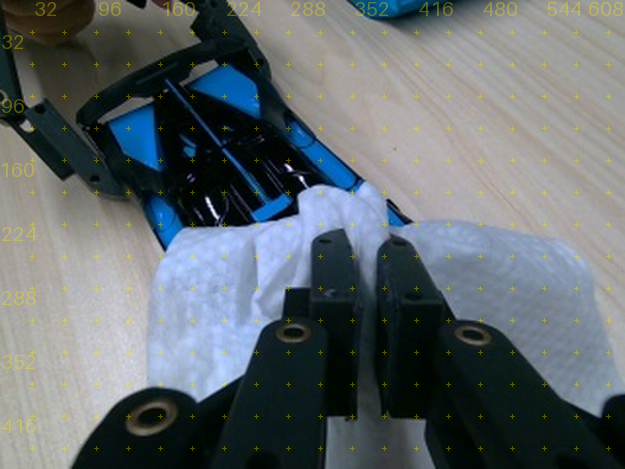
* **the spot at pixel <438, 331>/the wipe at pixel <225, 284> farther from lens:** The wipe at pixel <225, 284>
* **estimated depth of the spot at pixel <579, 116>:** 0.17 m
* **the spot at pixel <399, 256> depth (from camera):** 0.09 m
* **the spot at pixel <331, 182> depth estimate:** 0.14 m
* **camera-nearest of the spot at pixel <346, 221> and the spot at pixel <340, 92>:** The spot at pixel <346, 221>
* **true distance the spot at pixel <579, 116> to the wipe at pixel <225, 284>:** 0.16 m
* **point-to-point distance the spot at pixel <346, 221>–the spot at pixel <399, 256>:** 0.02 m
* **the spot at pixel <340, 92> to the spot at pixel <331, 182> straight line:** 0.07 m
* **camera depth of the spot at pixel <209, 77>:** 0.16 m
